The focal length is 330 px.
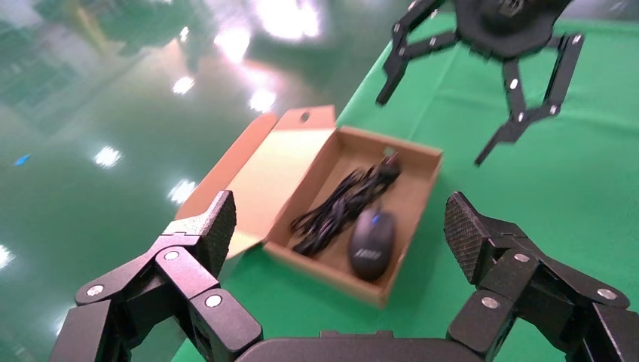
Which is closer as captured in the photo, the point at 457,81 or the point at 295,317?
the point at 295,317

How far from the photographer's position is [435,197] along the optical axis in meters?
0.51

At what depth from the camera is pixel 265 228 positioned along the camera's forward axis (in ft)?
1.58

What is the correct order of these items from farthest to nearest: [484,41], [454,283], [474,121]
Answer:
[474,121], [454,283], [484,41]

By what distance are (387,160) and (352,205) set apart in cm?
9.4

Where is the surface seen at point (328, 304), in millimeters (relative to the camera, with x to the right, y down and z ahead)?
(12, 162, 445)

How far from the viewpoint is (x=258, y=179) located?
56.1 cm

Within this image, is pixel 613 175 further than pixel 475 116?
No

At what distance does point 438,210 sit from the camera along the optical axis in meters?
0.49

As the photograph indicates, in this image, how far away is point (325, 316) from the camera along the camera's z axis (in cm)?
43.7

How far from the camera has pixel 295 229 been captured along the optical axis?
515 millimetres

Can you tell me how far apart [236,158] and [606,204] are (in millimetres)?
573

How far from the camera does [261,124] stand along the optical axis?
2.093ft

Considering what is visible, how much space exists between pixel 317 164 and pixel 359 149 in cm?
8.3

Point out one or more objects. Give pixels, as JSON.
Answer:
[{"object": "box", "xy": [324, 264]}]

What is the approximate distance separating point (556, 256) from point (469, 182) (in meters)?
0.15

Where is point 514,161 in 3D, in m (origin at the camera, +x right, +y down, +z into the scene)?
(0.305, -0.037, 0.513)

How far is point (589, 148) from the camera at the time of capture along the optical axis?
0.50 m
